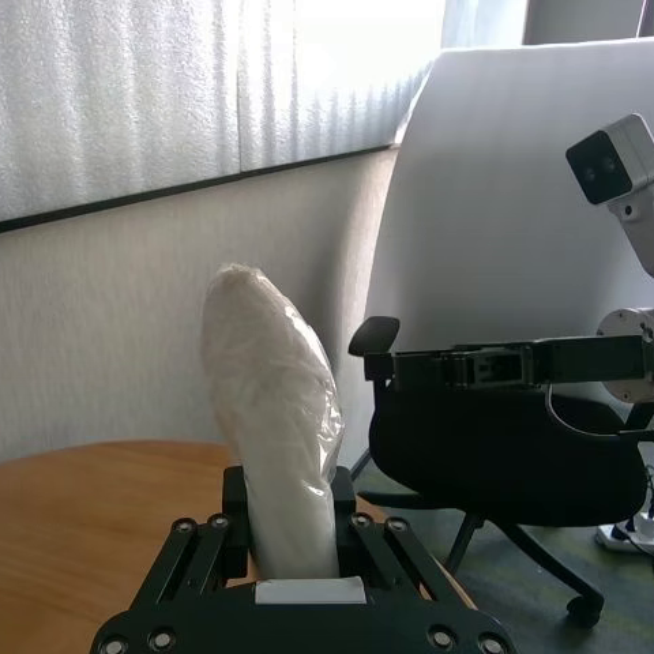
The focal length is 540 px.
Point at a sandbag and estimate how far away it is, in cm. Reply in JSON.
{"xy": [273, 410], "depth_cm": 16.1}
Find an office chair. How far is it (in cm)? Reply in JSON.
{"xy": [507, 458], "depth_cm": 102.2}
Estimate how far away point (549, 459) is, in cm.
99.6
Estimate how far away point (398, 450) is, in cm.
111.5
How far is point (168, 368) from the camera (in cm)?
83.4
